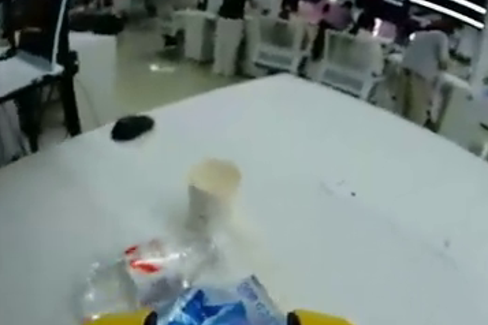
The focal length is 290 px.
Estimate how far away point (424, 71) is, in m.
1.933
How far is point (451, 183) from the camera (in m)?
0.514
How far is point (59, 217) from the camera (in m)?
0.373
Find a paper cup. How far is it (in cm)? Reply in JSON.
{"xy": [215, 179], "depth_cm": 34.1}
